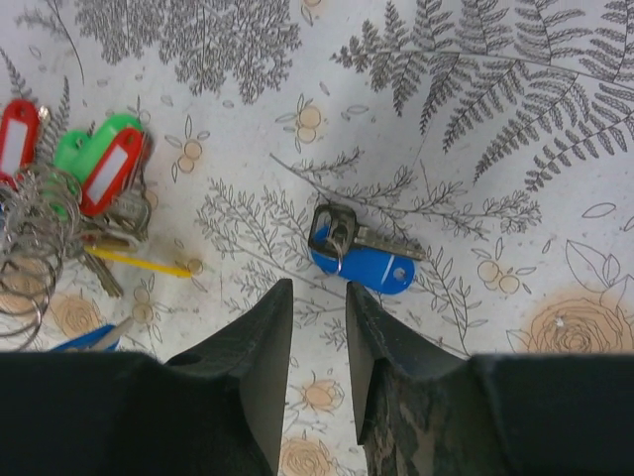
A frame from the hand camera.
### Could you work out how far sideways the hand needs to shift to line up with the coiled spring?
left 109 millimeters

### Is the red tag at (117, 166) positioned less than 60 millimeters from the arm's fingertips? True or false?
false

### If we only count the gripper's forward direction, how far is the coiled spring from the fingertips?
19 millimeters

